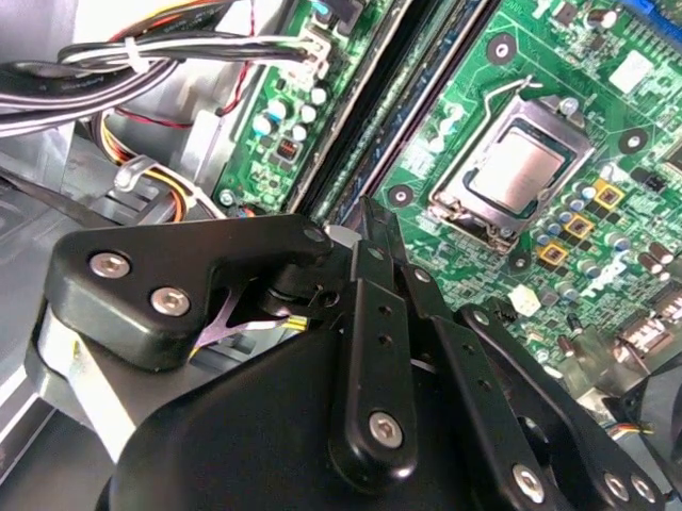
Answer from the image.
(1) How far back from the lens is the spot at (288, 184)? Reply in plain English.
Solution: I'd estimate 20.6 cm.
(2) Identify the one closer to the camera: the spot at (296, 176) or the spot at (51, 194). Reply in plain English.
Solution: The spot at (51, 194) is nearer.
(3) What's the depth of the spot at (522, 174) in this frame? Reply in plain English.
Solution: It's 19.2 cm away.
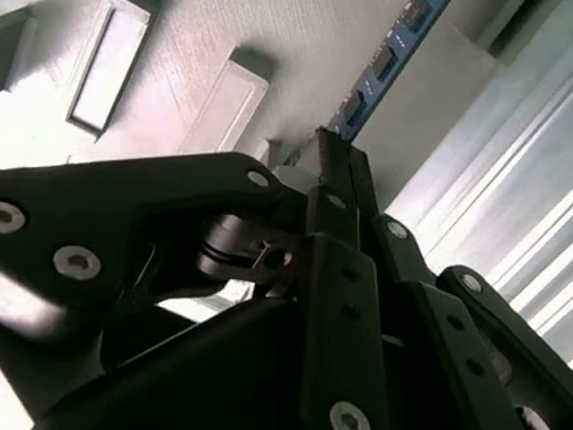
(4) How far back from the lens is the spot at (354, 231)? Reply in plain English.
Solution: I'd estimate 11.6 cm.
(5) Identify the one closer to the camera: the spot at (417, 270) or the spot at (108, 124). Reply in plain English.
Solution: The spot at (417, 270) is nearer.
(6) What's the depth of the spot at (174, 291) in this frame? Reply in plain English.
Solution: It's 10.8 cm away.
